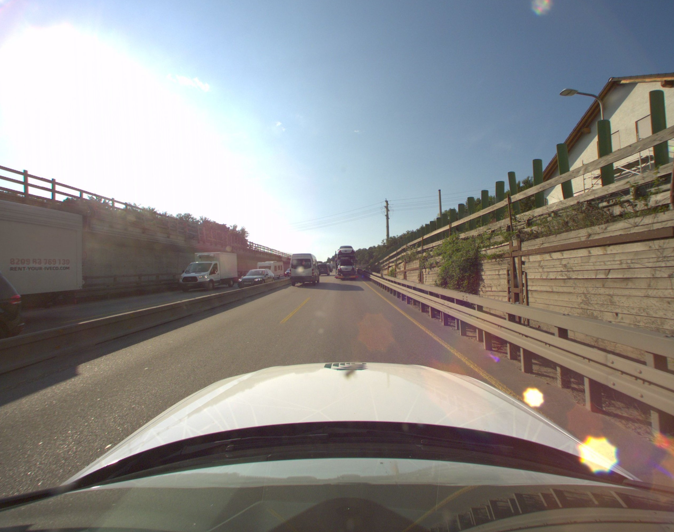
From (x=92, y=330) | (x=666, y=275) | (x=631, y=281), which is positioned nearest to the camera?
(x=666, y=275)

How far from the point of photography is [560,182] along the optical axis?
15.2ft

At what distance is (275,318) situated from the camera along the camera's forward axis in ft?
26.3

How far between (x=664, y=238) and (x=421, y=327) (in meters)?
4.25

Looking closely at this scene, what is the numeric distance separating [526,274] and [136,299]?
17.2 m

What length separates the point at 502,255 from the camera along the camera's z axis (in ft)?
19.6

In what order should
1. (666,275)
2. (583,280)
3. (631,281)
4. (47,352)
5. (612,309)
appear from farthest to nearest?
(47,352)
(583,280)
(612,309)
(631,281)
(666,275)

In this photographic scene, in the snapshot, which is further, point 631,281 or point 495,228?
point 495,228

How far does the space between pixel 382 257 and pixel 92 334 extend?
2432 centimetres

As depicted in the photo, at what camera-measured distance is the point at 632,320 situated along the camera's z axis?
3.25m

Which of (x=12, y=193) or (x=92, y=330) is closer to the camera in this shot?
(x=92, y=330)

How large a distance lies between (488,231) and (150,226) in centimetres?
2343

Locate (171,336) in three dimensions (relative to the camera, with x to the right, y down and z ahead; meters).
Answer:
(-3.76, 1.59, 5.95)

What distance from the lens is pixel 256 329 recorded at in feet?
21.5

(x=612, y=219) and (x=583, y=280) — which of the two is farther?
(x=583, y=280)

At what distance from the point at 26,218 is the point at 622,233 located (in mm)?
13324

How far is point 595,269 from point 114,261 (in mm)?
24569

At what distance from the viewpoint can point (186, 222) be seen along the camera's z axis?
82.6 ft

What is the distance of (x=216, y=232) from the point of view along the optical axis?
31117 millimetres

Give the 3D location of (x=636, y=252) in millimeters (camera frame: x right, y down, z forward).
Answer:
(3809, -173, 3193)

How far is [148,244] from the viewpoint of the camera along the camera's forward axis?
68.7 ft

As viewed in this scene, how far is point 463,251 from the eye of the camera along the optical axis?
7.68 metres

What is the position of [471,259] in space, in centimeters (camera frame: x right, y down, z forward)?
(373, -18, 706)
